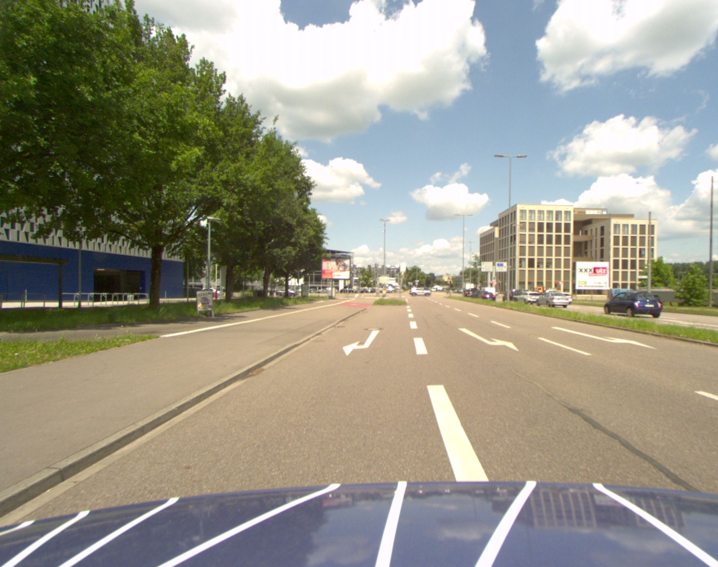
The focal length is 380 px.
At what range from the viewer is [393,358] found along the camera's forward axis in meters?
9.07

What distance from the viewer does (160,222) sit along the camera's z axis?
20.4m

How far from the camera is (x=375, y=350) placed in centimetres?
1036

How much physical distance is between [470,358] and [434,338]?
375cm

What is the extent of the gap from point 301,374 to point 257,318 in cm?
1232

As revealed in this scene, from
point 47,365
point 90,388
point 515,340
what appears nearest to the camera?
point 90,388

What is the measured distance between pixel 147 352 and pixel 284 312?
14.9m

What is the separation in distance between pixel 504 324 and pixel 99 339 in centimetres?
1424

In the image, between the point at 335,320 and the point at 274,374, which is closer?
the point at 274,374

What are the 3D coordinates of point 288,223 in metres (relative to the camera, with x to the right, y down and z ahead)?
(-6.17, -5.45, 36.15)

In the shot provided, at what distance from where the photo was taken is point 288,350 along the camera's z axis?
10.4m

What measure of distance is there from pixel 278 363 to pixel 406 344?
3898 mm

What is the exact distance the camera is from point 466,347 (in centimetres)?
1013

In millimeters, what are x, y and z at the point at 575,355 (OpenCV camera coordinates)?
(5137, 1693, 8384)

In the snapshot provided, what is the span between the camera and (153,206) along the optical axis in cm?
2043

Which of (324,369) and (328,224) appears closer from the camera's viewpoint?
(324,369)

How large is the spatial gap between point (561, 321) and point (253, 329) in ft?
44.1

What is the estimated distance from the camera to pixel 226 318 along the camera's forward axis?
19.1 meters

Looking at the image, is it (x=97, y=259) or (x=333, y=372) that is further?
(x=97, y=259)

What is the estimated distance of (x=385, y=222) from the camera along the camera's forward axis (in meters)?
70.0

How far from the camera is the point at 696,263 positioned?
1259 inches

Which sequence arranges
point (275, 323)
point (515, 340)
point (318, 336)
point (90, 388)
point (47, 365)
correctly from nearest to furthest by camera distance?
point (90, 388) → point (47, 365) → point (515, 340) → point (318, 336) → point (275, 323)

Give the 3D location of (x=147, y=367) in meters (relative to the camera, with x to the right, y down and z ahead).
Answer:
(-4.06, 1.65, 7.98)
